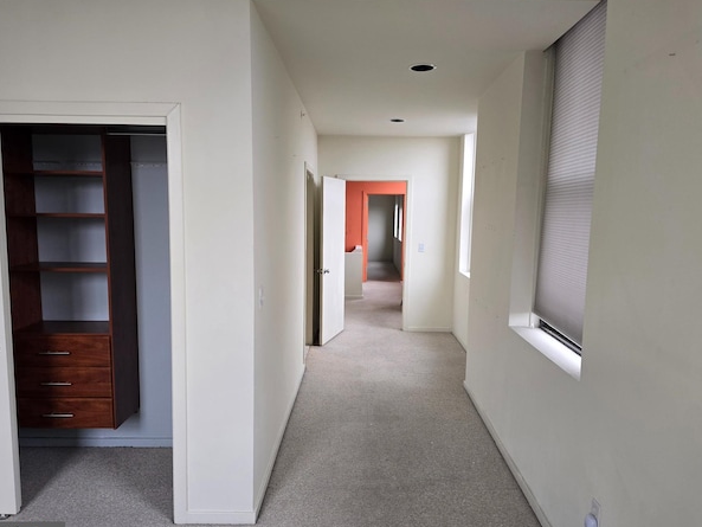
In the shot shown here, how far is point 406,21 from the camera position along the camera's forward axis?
234 cm

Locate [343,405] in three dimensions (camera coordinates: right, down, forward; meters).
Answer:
(-0.06, 1.14, 3.81)

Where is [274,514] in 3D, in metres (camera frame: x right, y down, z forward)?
(-0.39, 1.28, 2.41)

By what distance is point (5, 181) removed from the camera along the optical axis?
8.46 ft

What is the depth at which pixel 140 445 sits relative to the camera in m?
3.07

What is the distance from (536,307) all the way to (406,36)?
1.73 metres

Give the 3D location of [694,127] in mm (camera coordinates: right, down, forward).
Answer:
(970, -384, 1348)

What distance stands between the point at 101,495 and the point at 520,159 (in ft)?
9.94

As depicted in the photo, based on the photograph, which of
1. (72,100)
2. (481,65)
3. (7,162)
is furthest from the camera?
(481,65)

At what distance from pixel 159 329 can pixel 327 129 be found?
10.9 ft

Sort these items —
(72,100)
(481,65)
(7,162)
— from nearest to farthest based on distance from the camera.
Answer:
(72,100) → (7,162) → (481,65)

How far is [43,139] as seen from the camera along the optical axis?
9.18ft

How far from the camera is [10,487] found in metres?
2.33

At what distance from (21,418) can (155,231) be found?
1286 millimetres

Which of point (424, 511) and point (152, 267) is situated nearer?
point (424, 511)

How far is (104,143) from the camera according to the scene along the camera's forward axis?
8.30 ft

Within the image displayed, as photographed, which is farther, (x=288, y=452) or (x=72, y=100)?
(x=288, y=452)

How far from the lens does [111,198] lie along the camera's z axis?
2.63 meters

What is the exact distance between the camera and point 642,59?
63.6 inches

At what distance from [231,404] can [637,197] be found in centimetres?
190

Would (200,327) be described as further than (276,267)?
No

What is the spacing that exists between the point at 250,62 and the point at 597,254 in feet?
5.51

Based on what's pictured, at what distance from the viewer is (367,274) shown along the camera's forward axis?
11755mm
